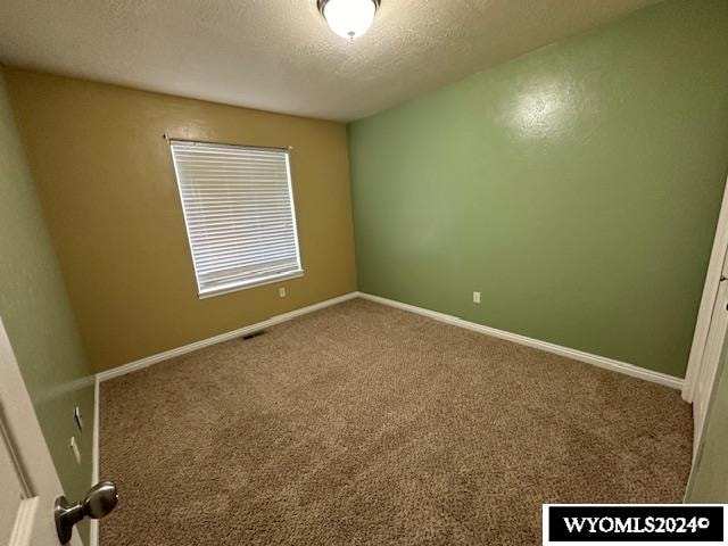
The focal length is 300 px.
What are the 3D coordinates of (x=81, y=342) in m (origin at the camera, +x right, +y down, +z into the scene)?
(-2.15, 0.53, 2.29)

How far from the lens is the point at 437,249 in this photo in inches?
128

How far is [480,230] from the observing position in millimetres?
2855

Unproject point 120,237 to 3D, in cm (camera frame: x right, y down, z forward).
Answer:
(-204, -30, 251)

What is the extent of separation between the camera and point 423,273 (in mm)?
3451

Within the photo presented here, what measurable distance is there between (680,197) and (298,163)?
329 cm

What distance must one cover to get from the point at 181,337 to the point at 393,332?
2091 mm

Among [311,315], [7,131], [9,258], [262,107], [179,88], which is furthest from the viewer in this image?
[311,315]

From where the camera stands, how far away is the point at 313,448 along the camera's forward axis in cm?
170

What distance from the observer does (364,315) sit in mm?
3658

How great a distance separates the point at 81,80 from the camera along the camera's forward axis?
7.29 ft

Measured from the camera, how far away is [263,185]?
130 inches

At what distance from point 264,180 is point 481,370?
286cm

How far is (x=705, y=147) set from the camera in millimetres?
1740

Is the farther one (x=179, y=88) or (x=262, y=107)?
(x=262, y=107)

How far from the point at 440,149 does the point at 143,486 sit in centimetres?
332

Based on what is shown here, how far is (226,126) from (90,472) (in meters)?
2.83

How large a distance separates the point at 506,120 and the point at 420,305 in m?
2.04

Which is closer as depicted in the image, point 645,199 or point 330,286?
point 645,199

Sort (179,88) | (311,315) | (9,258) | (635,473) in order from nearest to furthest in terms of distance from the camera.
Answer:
(9,258), (635,473), (179,88), (311,315)

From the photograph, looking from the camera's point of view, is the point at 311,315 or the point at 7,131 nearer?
the point at 7,131

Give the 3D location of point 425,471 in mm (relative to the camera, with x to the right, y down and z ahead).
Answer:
(314, 1005, 1522)

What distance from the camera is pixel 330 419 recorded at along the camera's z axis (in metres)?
1.93
